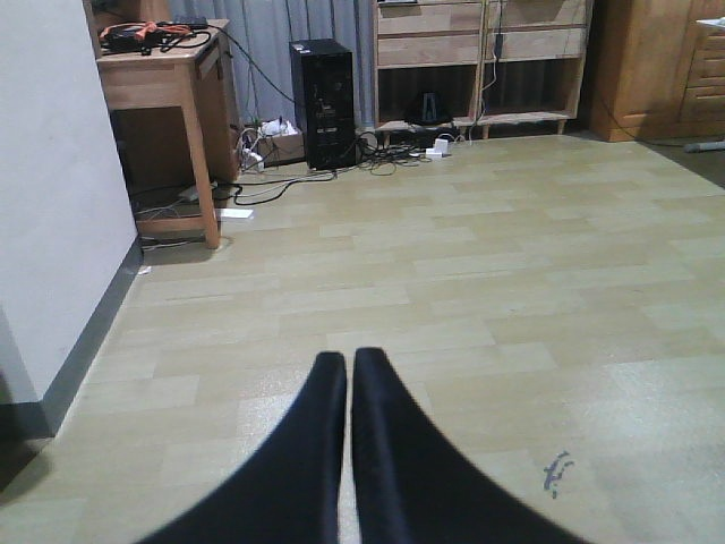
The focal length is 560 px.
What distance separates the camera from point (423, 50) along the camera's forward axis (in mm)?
3036

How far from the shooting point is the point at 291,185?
9.216 ft

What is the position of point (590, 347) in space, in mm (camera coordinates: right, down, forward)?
(667, 274, 1571)

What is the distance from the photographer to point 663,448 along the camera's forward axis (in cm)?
124.6

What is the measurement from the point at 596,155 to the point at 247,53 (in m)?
2.06

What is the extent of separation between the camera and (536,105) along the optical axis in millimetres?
3505

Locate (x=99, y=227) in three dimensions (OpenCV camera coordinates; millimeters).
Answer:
(-779, -67, 1747)

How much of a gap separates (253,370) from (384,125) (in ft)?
6.89

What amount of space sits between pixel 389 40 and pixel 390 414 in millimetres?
3129

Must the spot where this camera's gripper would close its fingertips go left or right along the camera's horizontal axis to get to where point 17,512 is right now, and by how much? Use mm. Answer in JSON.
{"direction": "left", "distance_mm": 695}

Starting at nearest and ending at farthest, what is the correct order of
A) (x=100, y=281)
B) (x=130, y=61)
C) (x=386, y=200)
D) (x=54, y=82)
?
(x=54, y=82) < (x=100, y=281) < (x=130, y=61) < (x=386, y=200)

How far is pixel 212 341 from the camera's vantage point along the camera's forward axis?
5.483 ft

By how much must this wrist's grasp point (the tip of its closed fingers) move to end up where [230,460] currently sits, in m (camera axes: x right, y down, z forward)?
(-0.271, 0.448, 1.152)

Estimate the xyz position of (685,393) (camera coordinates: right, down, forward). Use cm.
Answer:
(82.5, 35.7, 139.5)

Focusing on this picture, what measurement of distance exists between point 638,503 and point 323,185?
1987 mm

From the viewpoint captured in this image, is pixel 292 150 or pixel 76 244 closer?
pixel 76 244

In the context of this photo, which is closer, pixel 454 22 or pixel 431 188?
pixel 431 188

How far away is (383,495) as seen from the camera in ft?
0.23

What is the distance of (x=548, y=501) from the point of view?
1.14 meters

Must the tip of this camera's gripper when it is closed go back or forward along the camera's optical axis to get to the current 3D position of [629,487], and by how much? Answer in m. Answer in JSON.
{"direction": "forward", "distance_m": 1.040}

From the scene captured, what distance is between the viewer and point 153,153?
2789mm

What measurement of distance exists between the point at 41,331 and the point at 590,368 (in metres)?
1.38

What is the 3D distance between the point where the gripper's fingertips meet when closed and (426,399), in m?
1.35

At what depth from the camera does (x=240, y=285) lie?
6.417 ft

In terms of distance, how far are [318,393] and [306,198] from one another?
256.9 centimetres

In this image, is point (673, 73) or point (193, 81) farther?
point (673, 73)

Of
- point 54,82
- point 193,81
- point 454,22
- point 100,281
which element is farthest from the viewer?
point 454,22
